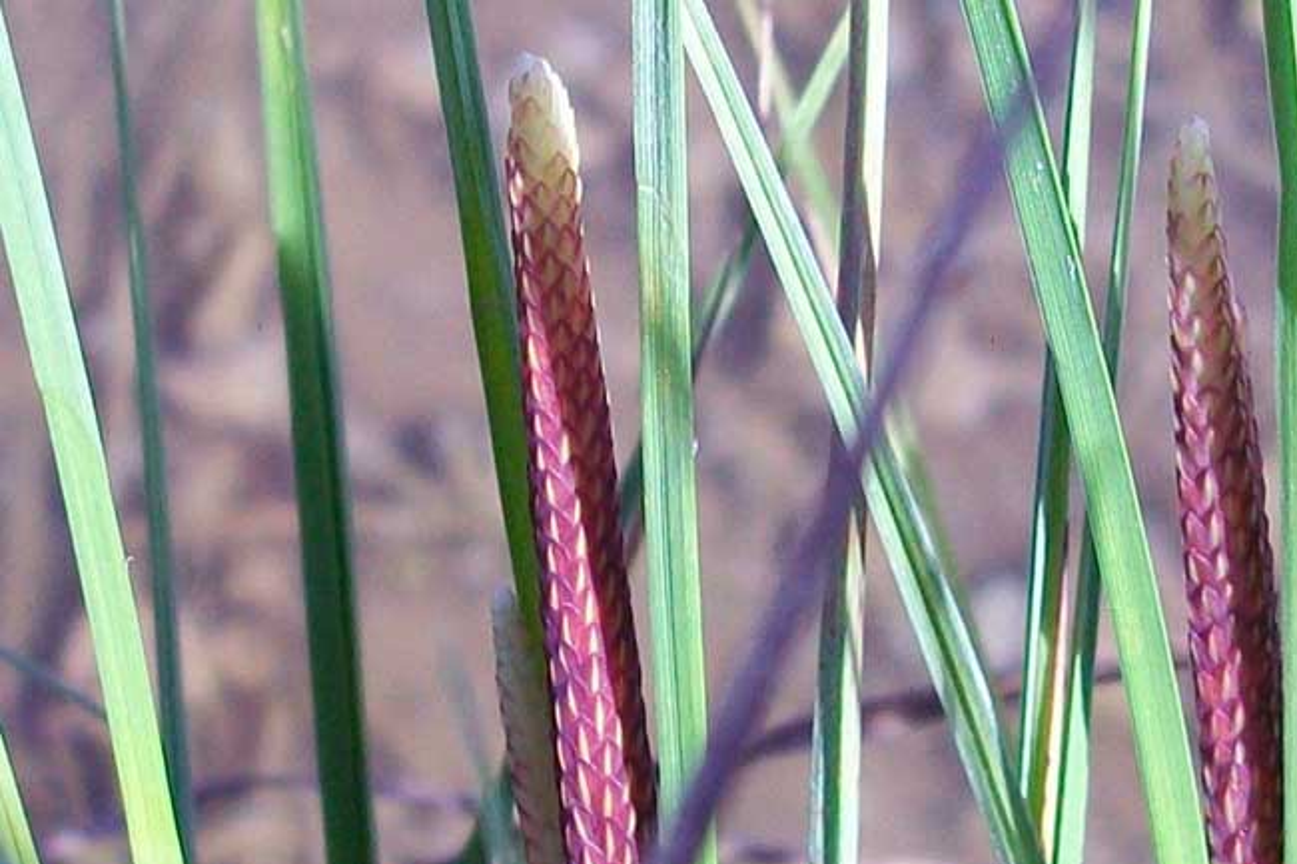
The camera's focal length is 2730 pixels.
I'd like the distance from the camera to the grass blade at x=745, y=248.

Approximately 26.9 cm

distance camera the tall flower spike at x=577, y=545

Approximately 20.3 cm

